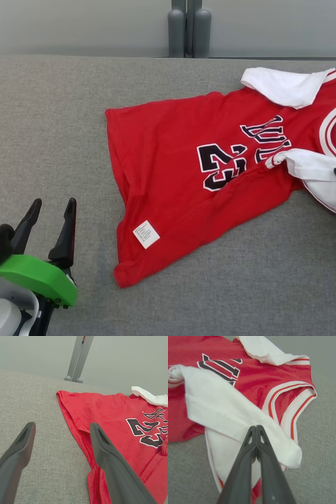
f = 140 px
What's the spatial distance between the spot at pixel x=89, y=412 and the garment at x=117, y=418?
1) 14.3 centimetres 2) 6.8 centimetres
2) 6.8 centimetres

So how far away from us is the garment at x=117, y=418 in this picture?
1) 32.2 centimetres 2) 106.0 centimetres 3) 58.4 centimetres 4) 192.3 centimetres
1) 32.2 centimetres

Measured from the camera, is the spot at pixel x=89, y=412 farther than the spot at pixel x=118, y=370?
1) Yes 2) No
2) No

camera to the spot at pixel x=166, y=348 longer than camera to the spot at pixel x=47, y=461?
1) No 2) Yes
2) Yes

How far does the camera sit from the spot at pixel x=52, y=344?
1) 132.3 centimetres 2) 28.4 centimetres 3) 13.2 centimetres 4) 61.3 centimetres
4) 61.3 centimetres

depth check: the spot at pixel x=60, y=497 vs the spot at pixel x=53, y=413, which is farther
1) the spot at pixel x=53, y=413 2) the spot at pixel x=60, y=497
1) the spot at pixel x=53, y=413

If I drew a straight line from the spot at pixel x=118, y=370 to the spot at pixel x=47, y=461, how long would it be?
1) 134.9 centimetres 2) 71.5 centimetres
2) 71.5 centimetres

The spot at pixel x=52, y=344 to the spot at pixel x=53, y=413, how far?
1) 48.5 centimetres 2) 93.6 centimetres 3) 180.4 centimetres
1) 48.5 centimetres

